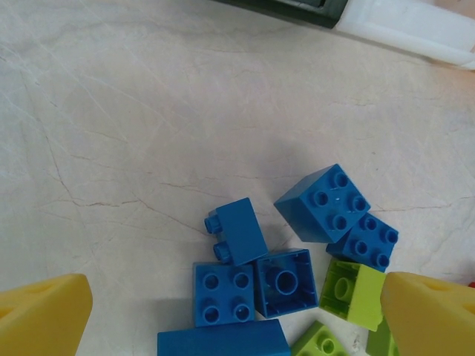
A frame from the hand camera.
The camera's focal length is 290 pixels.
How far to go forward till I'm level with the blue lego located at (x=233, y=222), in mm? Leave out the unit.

57

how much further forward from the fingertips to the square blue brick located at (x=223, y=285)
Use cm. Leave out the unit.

4.5

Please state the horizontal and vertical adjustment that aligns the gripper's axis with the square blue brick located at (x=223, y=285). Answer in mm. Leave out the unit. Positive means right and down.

-6, 45

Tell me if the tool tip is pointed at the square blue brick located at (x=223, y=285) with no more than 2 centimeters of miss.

No

